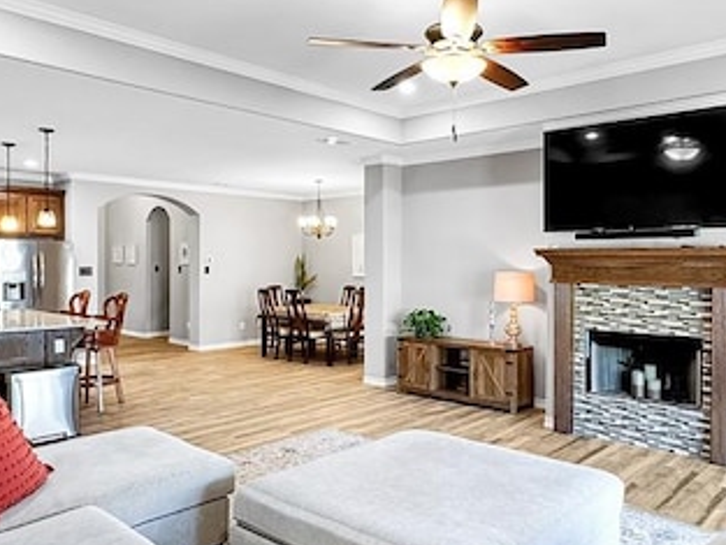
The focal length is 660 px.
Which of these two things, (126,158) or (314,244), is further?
(314,244)

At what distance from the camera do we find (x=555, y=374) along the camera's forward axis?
5.38m

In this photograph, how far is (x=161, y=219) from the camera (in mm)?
12131

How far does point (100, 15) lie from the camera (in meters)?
3.84

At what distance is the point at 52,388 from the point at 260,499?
3184 millimetres

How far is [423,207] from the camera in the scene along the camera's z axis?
23.2 feet

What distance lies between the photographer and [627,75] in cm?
466

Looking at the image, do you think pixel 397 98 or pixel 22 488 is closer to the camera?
pixel 22 488

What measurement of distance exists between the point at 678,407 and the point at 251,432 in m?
3.26

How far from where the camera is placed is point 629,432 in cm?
497

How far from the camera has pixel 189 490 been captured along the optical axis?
9.45 ft

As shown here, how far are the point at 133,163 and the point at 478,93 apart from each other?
4402 millimetres

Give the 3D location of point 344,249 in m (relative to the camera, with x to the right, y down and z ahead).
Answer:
(-0.27, -0.38, 10.89)

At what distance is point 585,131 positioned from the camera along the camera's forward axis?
5100mm

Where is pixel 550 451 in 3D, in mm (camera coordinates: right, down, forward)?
(1396, 1317, 4754)

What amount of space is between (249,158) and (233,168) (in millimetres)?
819

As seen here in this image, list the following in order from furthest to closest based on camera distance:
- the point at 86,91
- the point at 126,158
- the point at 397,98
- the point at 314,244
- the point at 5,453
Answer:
the point at 314,244 > the point at 126,158 > the point at 397,98 > the point at 86,91 > the point at 5,453

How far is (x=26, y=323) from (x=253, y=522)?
3.62 metres

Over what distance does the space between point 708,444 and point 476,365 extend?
2.16 meters

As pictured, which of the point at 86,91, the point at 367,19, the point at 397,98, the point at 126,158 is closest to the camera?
the point at 367,19

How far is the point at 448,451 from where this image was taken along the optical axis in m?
3.01

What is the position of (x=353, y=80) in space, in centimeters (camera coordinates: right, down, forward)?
(-5, -146, 504)

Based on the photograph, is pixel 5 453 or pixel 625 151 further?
pixel 625 151
